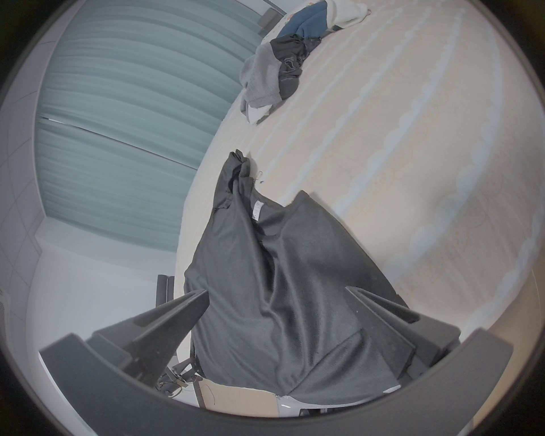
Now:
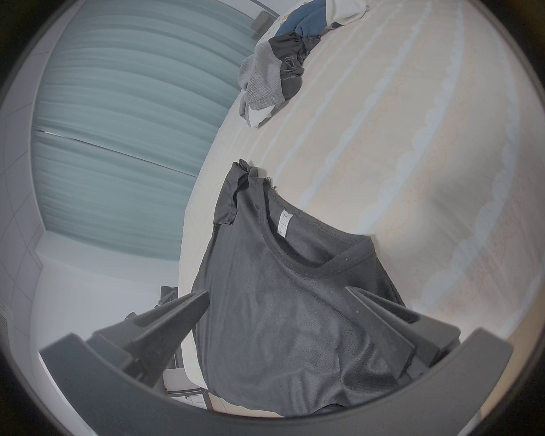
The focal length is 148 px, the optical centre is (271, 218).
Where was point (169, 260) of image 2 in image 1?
[166, 250]
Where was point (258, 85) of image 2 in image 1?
[257, 85]
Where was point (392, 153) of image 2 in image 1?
[365, 151]
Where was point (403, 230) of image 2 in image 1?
[368, 218]
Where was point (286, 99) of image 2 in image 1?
[283, 99]
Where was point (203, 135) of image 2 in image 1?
[206, 127]
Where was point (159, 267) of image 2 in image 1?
[156, 257]
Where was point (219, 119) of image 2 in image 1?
[222, 113]
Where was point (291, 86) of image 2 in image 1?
[288, 87]
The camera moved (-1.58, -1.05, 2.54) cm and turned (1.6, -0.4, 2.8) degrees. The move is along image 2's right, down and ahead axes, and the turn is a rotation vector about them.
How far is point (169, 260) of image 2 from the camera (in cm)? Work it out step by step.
In image 1: (166, 250)
Lens distortion: too large to triangulate
Depth ≈ 214.9 cm
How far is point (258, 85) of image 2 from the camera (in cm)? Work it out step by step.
In image 1: (257, 85)
Lens distortion: too large to triangulate
Depth ≈ 23.8 cm
